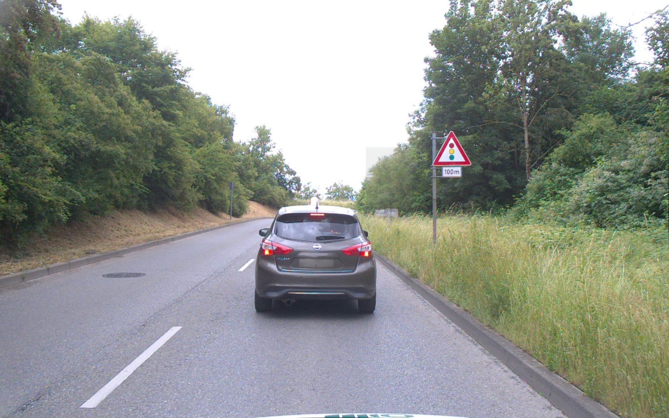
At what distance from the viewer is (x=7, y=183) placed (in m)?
12.4

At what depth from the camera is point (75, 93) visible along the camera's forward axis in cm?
1651

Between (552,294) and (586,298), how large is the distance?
777 millimetres

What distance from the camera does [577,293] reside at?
5753 millimetres

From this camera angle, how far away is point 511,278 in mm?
6988

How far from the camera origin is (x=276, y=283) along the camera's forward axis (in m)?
7.62

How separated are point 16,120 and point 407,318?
11.2 m

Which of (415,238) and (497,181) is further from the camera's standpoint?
(497,181)

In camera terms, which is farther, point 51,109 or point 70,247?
point 70,247

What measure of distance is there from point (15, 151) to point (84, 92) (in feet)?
14.1

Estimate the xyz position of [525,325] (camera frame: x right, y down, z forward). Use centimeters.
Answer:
(205, 126, 623)

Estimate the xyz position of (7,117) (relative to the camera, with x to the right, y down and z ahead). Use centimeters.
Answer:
(-830, -208, 1404)

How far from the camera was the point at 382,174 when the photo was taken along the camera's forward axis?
79.4 ft

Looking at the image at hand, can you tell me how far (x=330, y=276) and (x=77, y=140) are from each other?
10483mm

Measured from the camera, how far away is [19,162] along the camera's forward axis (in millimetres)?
13363

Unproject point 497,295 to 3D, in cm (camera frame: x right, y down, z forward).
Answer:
(188, 102, 674)

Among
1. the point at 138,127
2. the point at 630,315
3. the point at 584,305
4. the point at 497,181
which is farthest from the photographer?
the point at 497,181

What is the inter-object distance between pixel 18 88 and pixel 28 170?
2.49m

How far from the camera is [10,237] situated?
553 inches

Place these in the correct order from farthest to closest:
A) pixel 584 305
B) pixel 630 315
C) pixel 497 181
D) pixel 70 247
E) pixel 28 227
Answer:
pixel 497 181, pixel 70 247, pixel 28 227, pixel 584 305, pixel 630 315

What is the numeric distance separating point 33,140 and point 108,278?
405 cm

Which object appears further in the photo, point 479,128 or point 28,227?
point 479,128

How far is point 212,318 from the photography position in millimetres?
7650
